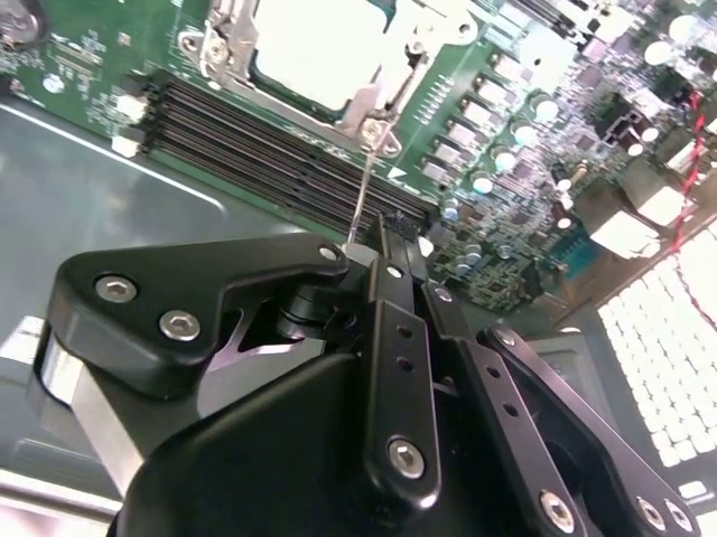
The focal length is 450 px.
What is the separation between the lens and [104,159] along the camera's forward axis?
0.208 metres

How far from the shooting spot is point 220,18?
0.549 feet

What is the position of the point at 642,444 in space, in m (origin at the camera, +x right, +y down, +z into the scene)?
(0.105, 0.066, 0.161)

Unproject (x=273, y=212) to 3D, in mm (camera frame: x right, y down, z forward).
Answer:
(-43, -28, 231)

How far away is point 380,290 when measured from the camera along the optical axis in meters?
0.111

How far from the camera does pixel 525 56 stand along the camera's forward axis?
17.1cm

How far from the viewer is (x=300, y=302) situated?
0.359 ft

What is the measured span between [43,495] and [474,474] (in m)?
0.113

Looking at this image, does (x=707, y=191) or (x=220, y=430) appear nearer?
(x=220, y=430)

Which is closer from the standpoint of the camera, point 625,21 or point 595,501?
point 595,501

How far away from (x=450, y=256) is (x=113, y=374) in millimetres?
194

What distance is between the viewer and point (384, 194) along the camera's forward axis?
0.708ft

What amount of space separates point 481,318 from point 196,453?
0.729ft

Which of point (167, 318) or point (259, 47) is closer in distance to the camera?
point (167, 318)

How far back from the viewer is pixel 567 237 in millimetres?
223

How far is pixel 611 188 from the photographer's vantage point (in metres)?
0.196

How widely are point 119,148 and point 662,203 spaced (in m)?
0.231

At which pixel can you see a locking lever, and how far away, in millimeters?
(361, 190), 212 millimeters

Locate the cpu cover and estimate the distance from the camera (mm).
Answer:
(361, 103), 182 mm
